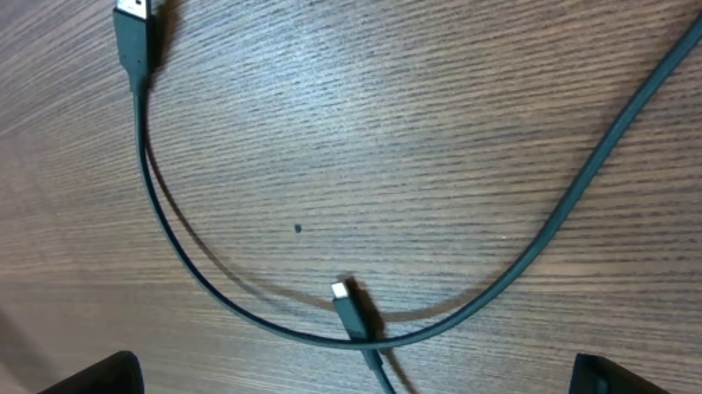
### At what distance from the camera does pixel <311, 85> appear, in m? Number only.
0.164

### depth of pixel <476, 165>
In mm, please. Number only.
145

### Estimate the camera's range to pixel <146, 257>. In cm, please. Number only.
25.3

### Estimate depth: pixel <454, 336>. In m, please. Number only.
0.171

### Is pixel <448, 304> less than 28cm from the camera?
yes

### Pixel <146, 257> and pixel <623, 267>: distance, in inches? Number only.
9.1

